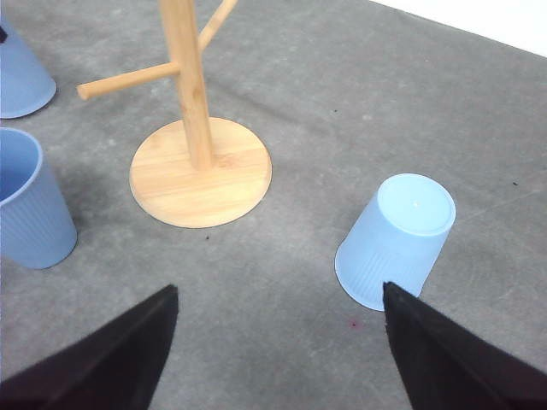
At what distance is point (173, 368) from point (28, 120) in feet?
1.131

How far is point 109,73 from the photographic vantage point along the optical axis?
0.515 m

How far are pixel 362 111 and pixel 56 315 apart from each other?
0.403 metres

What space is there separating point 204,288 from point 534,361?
29.1cm

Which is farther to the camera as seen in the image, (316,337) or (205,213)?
(205,213)

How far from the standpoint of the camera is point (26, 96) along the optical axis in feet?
1.473

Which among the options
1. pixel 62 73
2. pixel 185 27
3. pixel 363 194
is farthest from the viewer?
pixel 62 73

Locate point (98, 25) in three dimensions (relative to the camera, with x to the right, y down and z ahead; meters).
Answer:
(-0.271, -0.266, 0.577)

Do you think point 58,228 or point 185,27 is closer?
point 185,27

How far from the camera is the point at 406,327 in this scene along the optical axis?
10.5 cm

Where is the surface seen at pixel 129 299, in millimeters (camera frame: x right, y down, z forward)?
(-132, 83, 339)

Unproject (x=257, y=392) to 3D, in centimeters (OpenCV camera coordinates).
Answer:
(-1.8, 14.7, 30.2)

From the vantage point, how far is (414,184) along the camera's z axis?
0.292m

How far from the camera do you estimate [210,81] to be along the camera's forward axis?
20.37 inches

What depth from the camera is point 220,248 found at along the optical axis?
14.66 inches

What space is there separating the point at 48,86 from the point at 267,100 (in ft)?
0.878

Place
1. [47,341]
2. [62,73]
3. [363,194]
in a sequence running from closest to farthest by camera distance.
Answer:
1. [47,341]
2. [363,194]
3. [62,73]

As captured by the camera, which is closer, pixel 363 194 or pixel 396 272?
pixel 396 272

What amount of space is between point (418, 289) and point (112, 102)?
411mm

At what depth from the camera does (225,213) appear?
15.27 inches

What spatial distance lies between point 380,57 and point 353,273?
37.2 cm

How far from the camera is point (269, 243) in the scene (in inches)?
14.92

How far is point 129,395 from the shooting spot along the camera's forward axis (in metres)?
0.092
